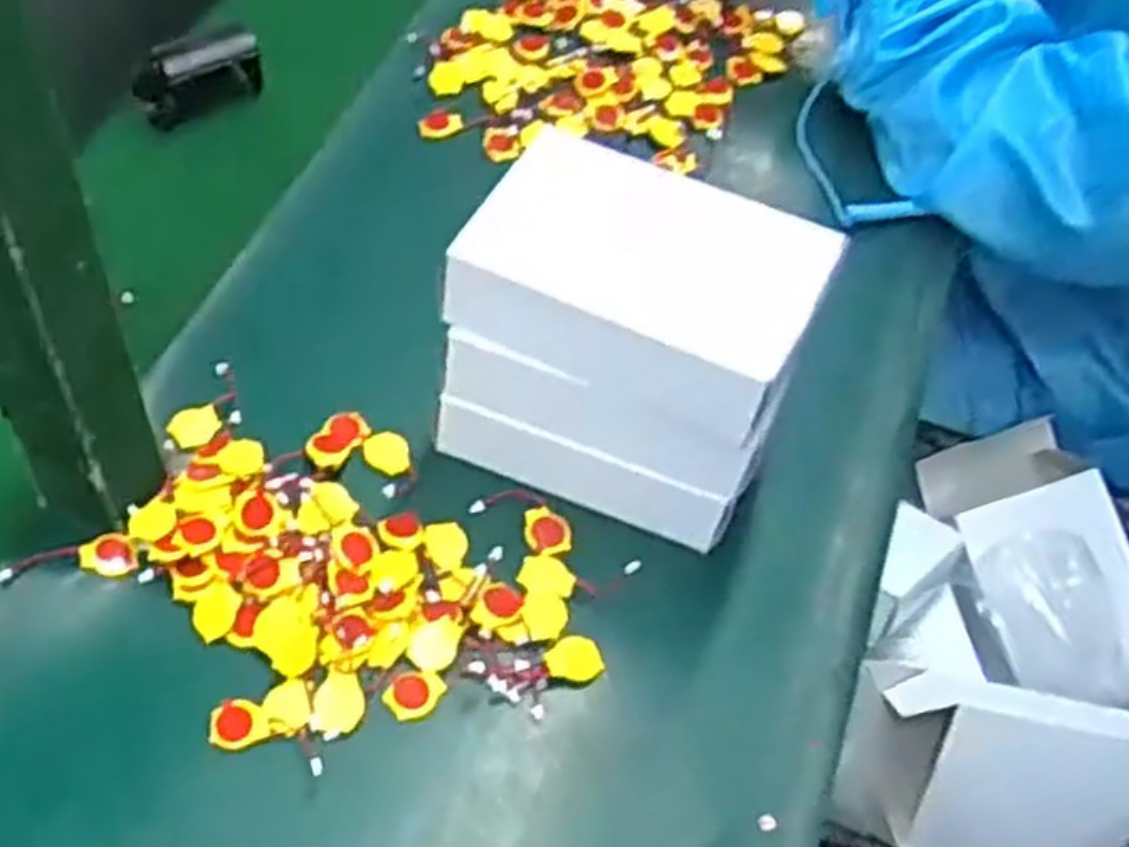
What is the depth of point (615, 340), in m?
0.45
